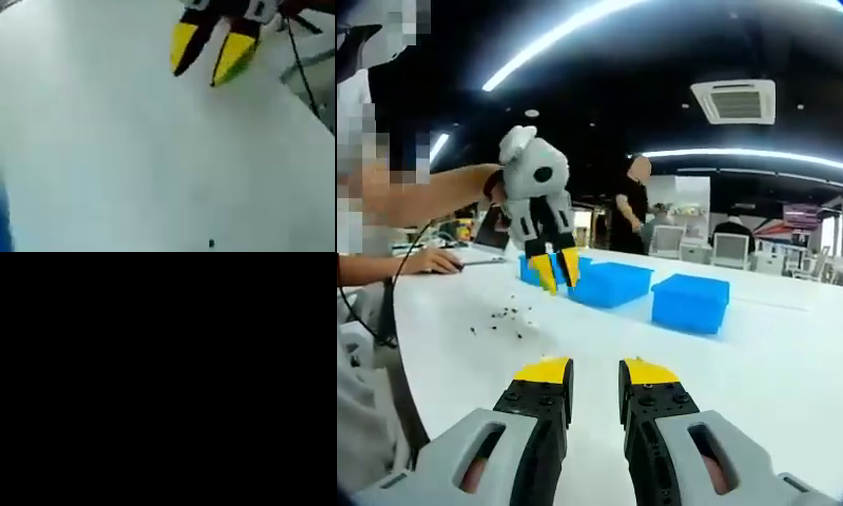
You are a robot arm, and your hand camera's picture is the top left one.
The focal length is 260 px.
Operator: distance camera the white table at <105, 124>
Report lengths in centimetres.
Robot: 26.0 cm
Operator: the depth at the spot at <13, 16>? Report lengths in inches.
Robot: 22.3 in
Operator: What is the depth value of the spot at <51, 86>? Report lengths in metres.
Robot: 0.320 m
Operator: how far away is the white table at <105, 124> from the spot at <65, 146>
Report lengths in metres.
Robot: 0.047 m
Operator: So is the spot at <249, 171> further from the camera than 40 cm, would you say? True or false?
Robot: false
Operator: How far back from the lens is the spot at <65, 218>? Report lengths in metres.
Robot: 0.202 m
